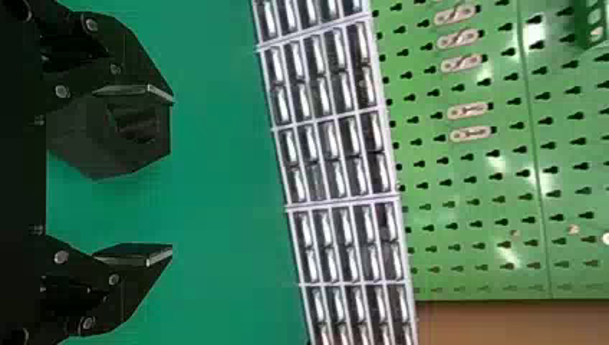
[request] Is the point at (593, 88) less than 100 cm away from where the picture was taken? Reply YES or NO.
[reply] YES.
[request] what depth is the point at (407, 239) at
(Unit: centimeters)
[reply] 73.4 cm.
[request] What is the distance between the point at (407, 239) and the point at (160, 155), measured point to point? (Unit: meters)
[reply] 0.612 m.
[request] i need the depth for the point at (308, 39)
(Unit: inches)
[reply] 23.2 in.
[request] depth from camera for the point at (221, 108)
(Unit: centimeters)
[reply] 47.7 cm.
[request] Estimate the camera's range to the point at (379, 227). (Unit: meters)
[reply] 0.593 m.
